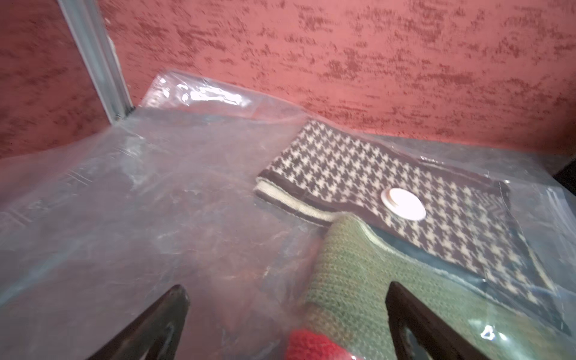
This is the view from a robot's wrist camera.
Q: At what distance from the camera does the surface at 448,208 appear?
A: 28.5 cm
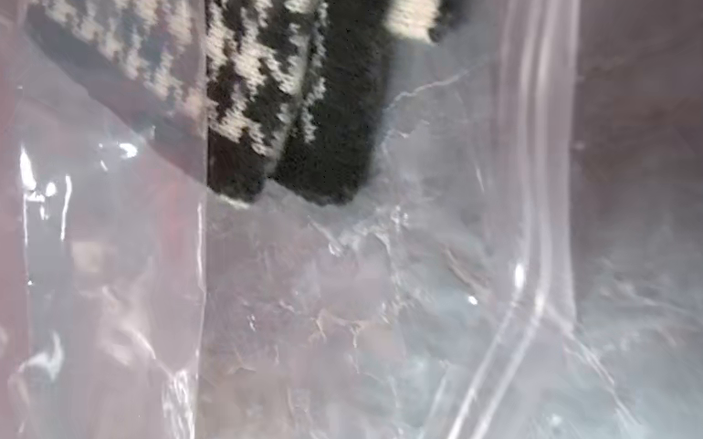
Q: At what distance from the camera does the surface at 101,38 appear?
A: 24.9 cm
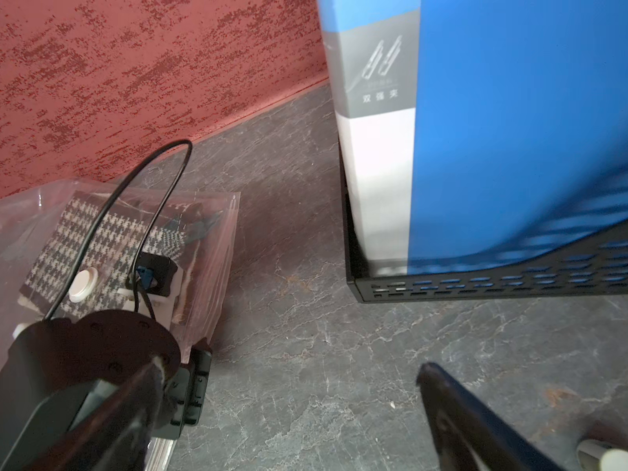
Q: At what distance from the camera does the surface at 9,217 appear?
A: 54.1 cm
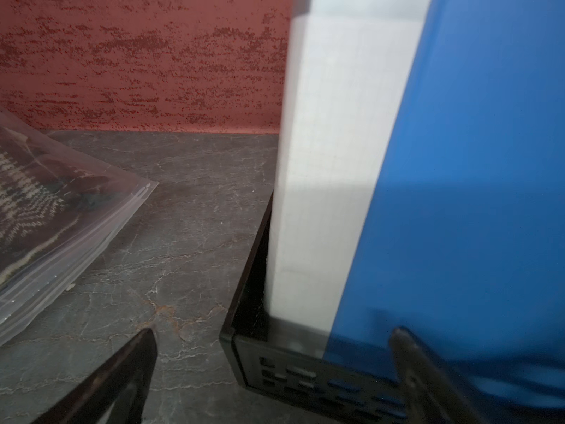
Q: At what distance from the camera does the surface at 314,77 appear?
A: 8.2 cm
